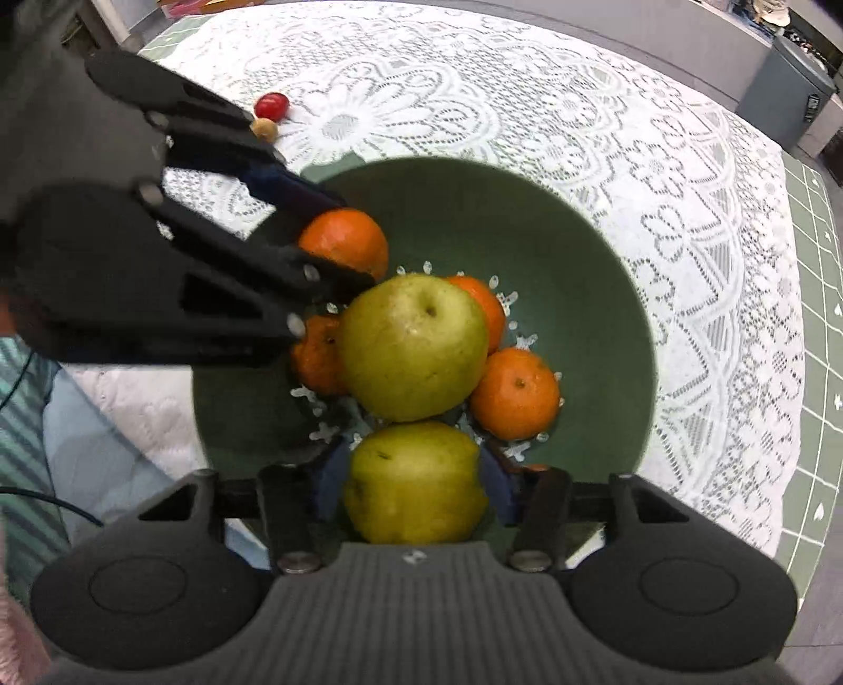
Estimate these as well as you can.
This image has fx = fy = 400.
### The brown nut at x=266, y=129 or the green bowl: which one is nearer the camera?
the green bowl

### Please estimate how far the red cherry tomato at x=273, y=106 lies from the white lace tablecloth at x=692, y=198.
378 millimetres

